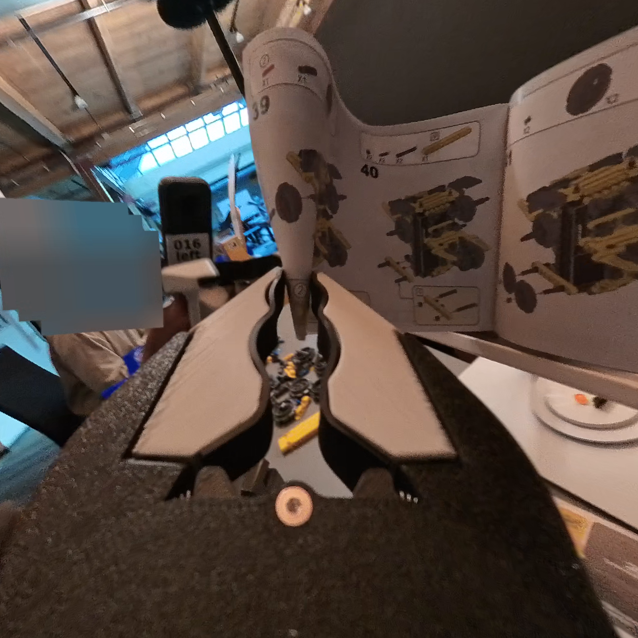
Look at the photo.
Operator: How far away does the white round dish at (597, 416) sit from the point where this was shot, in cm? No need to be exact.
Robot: 27 centimeters
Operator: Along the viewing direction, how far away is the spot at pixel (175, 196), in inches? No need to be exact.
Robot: 11 inches
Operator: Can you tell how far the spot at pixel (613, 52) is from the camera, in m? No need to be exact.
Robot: 0.12 meters
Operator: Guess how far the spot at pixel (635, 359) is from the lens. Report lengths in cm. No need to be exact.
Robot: 14 centimeters
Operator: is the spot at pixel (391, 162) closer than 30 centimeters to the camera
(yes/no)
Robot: Yes
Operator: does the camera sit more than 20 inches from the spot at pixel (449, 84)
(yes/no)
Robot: No
